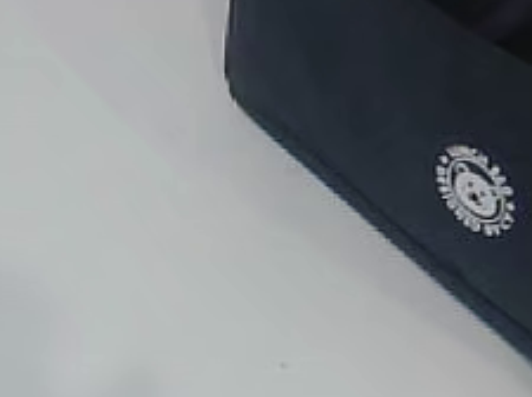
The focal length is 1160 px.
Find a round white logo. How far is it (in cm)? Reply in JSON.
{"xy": [474, 187], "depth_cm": 38.3}
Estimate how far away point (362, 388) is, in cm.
40.6
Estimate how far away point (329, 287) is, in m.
0.43
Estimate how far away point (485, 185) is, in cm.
37.7
